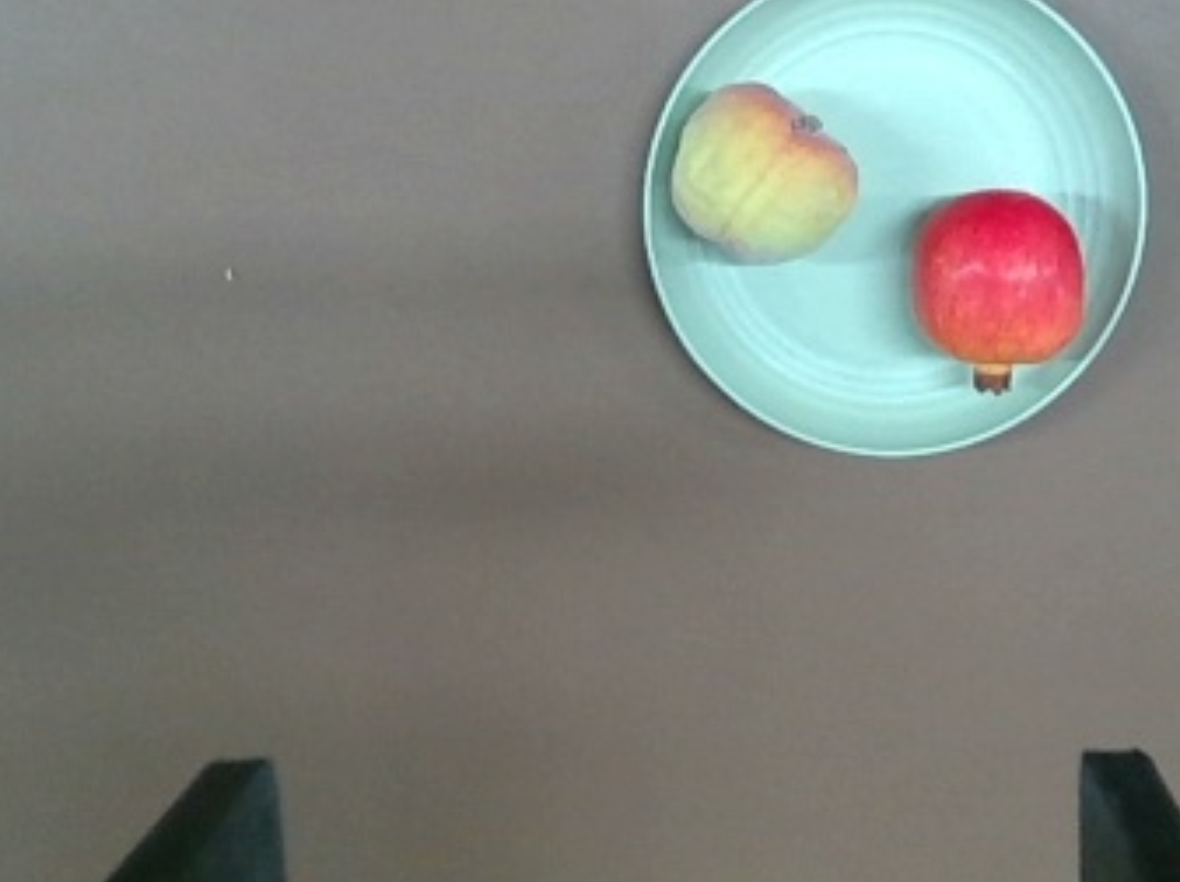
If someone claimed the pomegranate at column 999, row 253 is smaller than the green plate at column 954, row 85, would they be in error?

no

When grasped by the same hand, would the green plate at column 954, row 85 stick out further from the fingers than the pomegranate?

yes

